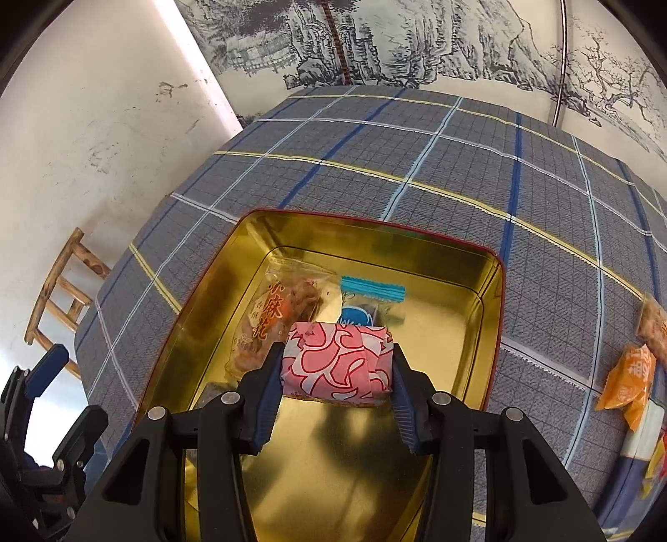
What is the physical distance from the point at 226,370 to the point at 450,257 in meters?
0.168

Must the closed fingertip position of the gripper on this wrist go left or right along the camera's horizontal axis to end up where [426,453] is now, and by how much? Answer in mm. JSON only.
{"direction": "right", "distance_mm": 28}

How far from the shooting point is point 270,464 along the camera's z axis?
0.133 meters

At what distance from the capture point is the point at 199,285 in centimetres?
15.4

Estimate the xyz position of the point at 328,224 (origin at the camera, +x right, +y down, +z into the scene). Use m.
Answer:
(-0.004, -0.037, 0.160)

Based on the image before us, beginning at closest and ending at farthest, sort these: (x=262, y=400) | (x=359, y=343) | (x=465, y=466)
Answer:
(x=465, y=466)
(x=262, y=400)
(x=359, y=343)

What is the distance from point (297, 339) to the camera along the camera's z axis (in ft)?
0.363

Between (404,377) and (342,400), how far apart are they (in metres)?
0.029

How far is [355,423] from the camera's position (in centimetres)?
13.8

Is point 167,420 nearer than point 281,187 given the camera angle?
Yes

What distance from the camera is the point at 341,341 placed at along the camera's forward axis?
0.110 m

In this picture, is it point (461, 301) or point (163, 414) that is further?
point (461, 301)

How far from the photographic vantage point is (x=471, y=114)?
278 millimetres

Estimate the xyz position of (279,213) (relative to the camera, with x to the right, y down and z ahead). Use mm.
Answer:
(-38, -47, 168)

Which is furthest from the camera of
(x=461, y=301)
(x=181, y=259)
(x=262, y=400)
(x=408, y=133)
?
(x=408, y=133)

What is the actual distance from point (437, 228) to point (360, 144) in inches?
6.24

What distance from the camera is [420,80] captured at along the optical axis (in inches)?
16.21

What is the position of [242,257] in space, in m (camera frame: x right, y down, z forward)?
(-0.069, -0.019, 0.184)

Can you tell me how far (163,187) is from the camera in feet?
2.433

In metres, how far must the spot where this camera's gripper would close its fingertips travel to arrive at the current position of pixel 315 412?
0.050

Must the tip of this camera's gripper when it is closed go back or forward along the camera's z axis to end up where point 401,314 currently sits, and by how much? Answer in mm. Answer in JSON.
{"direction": "forward", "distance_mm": 36}

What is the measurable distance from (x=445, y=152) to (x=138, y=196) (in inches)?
36.68

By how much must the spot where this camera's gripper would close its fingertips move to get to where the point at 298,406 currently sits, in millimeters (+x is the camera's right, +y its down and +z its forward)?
(-24, 43, 21)

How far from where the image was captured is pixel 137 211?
2.265 ft

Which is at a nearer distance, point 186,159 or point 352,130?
point 352,130

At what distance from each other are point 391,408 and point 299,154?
295 millimetres

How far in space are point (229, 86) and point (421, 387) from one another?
971mm
